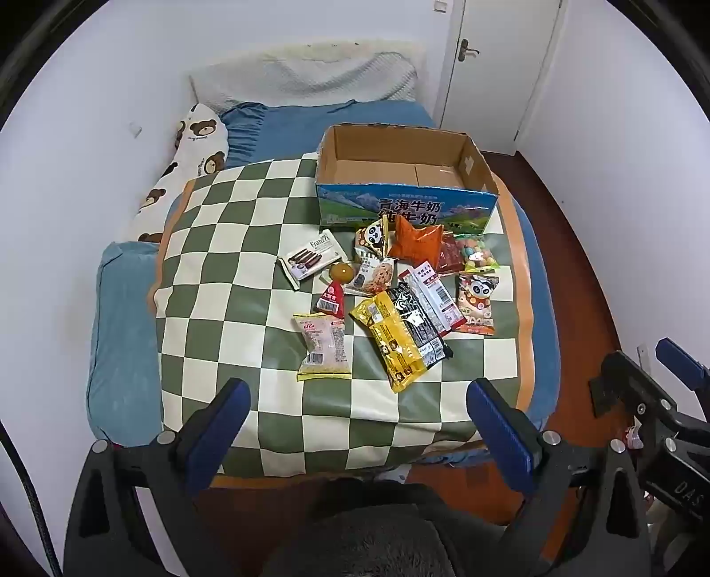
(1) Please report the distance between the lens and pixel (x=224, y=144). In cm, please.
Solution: Approx. 118.6 cm.
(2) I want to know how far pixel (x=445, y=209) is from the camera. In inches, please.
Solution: Approx. 16.8 in.
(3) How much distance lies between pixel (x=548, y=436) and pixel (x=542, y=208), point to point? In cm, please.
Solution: Approx. 226.4 cm.
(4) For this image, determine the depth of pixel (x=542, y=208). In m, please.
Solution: Approx. 1.687 m.
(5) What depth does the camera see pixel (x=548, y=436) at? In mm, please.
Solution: Approx. 78 mm.
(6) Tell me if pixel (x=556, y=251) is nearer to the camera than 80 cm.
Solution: No.
